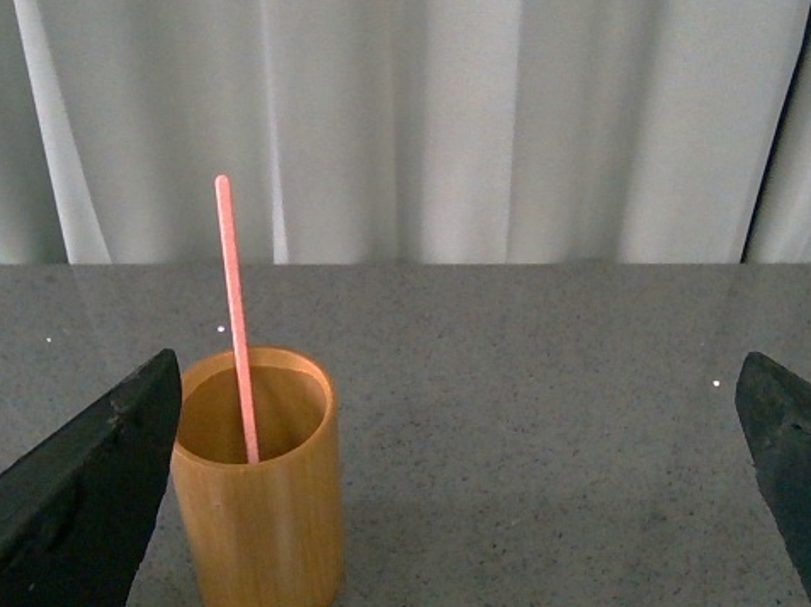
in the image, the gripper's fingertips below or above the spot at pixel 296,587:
above
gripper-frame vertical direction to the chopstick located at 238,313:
down
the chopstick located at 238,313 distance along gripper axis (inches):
8
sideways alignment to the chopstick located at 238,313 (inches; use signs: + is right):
-3
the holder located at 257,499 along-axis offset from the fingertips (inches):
5
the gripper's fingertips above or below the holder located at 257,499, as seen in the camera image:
above
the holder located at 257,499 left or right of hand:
left
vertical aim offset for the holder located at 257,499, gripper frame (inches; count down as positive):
7
